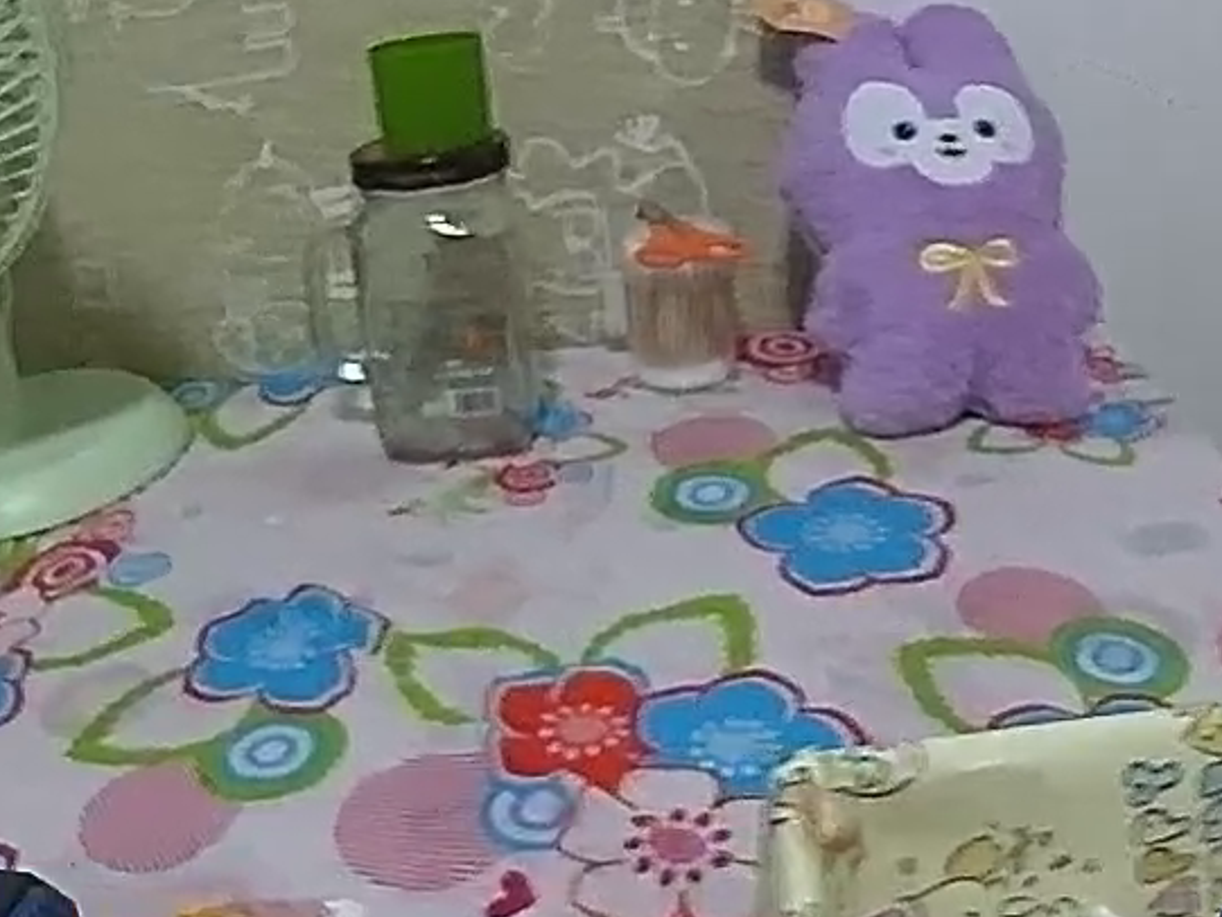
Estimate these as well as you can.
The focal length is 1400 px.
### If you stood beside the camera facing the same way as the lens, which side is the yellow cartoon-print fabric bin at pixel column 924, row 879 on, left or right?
right

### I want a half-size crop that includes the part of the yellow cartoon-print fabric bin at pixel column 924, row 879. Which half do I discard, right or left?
left

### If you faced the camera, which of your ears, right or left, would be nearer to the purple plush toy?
left

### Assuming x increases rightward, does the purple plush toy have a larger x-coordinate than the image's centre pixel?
yes

